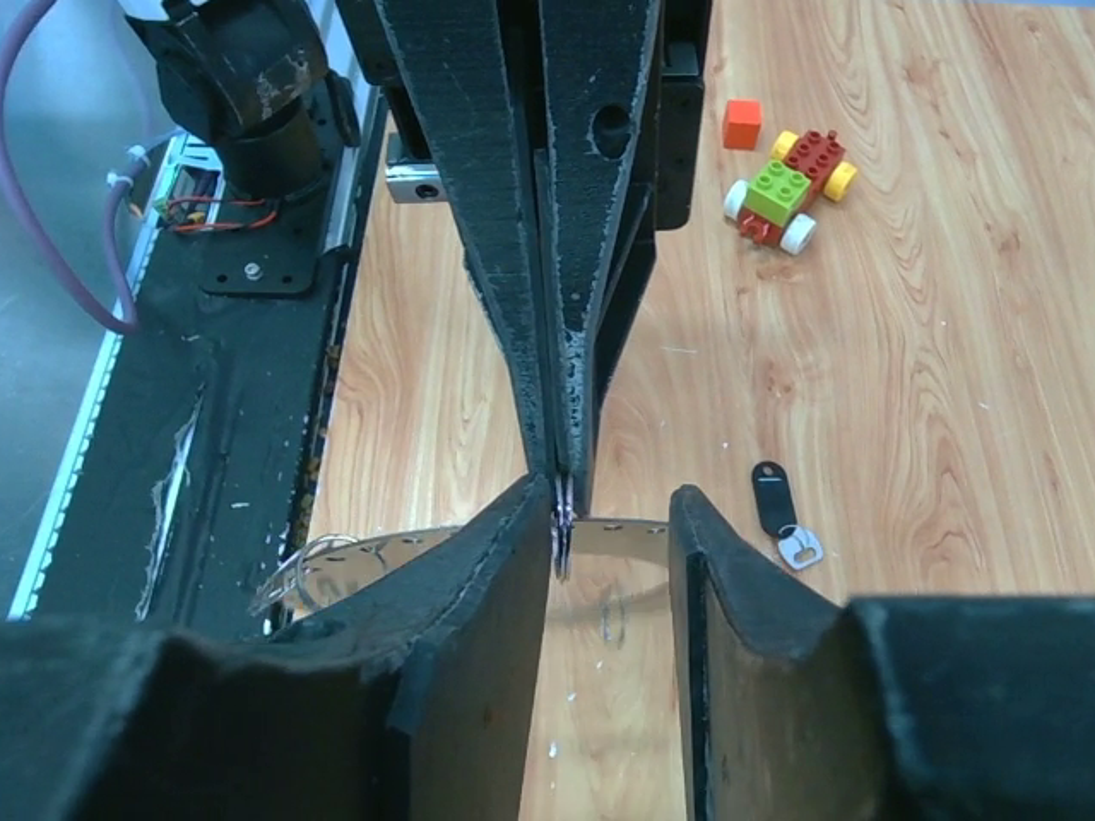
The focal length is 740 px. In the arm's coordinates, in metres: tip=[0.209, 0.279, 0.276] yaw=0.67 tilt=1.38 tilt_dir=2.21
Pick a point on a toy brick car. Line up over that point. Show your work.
Toy brick car: at (769, 200)
Going straight down, the gripper lands at: (569, 683)
Error right in the picture ≈ 0.117 m
Error up in the picture ≈ 0.295 m
Picture right, in the arm's axes = (cos(yaw), sin(yaw)) = (cos(0.67), sin(0.67)) = (0.784, 0.621)
Picture up, in the arm's axes = (-sin(yaw), cos(yaw)) = (-0.621, 0.784)
Move = error right × picture right + error up × picture up = 0.117 × (0.784, 0.621) + 0.295 × (-0.621, 0.784) = (-0.091, 0.304) m
New position = tip + move = (0.209, 0.279) + (-0.091, 0.304) = (0.118, 0.583) m
Distance to move = √((-0.091)² + 0.304²) = 0.317 m
Already lined up (within 0.02 m)? 0.317 ≥ 0.02, so no
